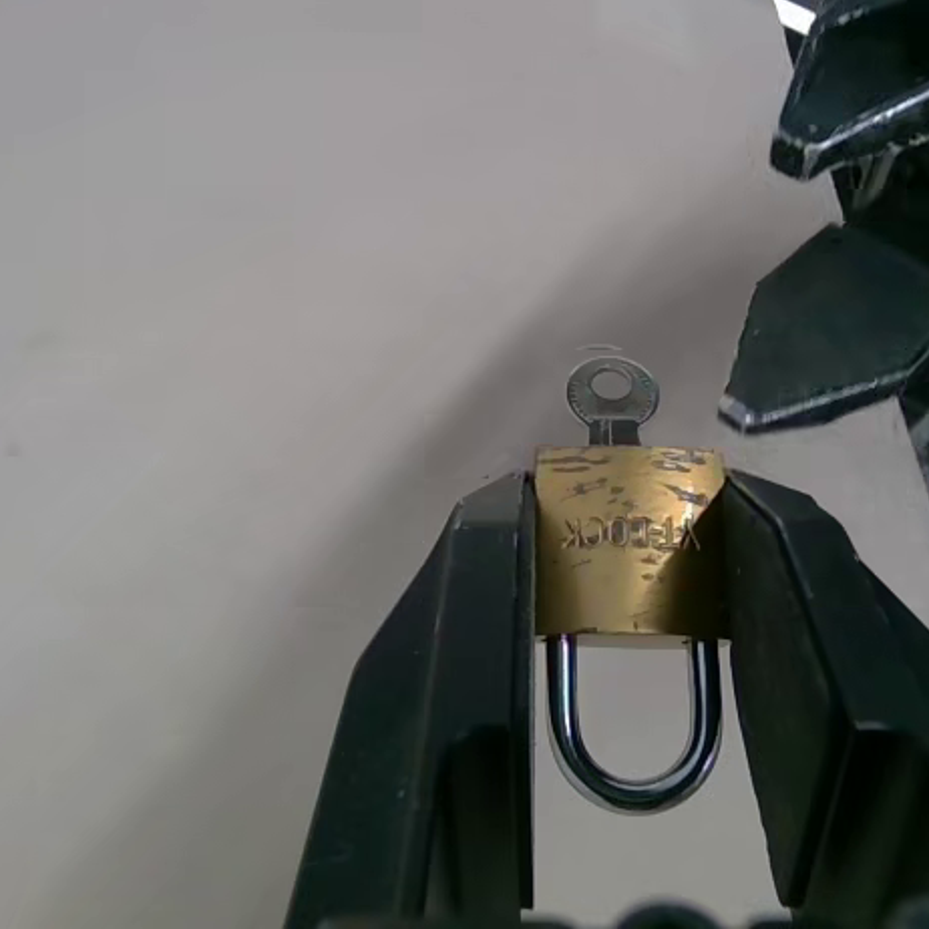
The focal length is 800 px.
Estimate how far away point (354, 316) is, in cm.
27.8
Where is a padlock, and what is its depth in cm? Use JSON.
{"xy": [630, 527], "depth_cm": 9.7}
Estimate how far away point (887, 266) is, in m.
0.14
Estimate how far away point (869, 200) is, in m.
0.14
